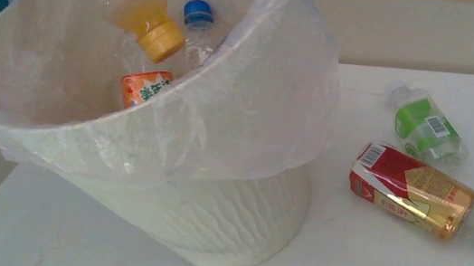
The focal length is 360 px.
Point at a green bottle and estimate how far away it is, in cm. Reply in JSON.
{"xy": [429, 137], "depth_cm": 44.0}
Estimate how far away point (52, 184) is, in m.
0.61
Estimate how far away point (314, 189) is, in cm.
49.7
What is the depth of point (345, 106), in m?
0.57
